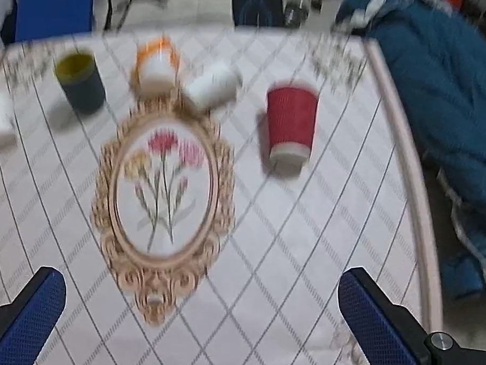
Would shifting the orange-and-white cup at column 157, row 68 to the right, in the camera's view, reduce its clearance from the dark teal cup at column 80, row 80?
No
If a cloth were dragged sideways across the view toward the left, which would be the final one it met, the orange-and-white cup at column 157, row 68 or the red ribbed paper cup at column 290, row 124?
The orange-and-white cup
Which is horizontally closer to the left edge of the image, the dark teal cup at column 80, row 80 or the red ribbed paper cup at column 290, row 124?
The dark teal cup
